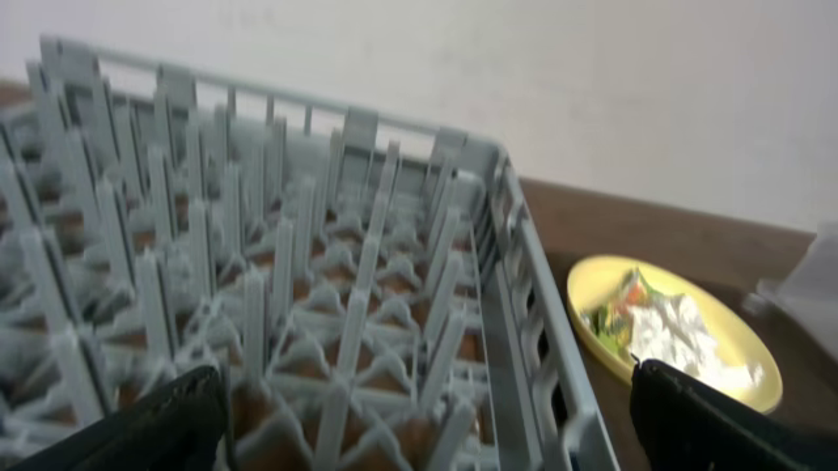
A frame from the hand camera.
I want to know the distance between the gripper fingertips and the plate at (727,360). [millimeters] Reply in plain English.
=> The distance from the fingertips to the plate at (727,360) is 398 mm.
